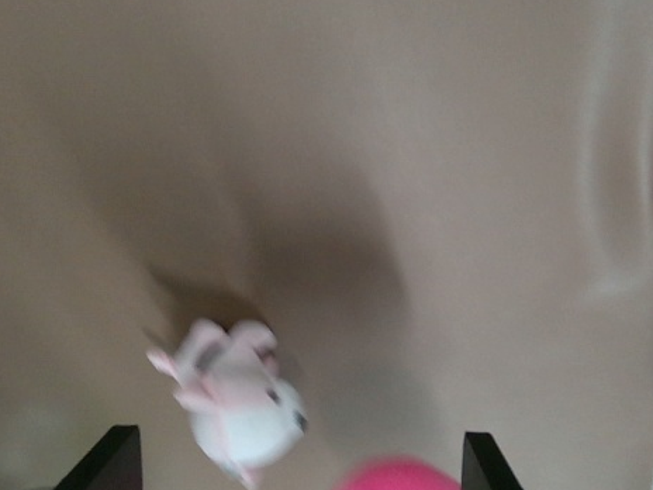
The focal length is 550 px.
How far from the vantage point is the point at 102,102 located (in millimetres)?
485

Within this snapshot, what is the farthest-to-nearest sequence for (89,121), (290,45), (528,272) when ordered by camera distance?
(528,272) > (89,121) > (290,45)

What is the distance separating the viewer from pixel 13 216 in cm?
54.8

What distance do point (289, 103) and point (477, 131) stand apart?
180 millimetres

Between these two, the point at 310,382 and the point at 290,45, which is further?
the point at 310,382

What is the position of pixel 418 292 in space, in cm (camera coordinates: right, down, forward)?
(10.8, 5.5, 63.5)

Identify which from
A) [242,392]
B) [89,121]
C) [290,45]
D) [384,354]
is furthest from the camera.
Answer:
[384,354]

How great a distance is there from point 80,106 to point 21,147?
7.4cm

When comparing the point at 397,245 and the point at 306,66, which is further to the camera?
the point at 397,245

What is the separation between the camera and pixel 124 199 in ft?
1.78

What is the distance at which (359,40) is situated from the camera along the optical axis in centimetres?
46.5

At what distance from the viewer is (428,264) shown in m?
0.61

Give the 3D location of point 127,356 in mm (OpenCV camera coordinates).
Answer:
(-245, 138, 673)

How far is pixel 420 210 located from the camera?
56.8 cm

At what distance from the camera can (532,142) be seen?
529 mm

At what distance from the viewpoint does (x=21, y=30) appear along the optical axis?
0.45 m

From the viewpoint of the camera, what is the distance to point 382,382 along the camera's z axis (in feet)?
2.38

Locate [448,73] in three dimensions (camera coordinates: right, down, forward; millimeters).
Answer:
(108, -152, 486)

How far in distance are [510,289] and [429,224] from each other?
0.14 meters

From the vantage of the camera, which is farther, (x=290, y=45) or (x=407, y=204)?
(x=407, y=204)

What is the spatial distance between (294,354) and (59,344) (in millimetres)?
283

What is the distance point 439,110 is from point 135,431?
421mm

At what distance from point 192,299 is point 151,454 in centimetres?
32.1
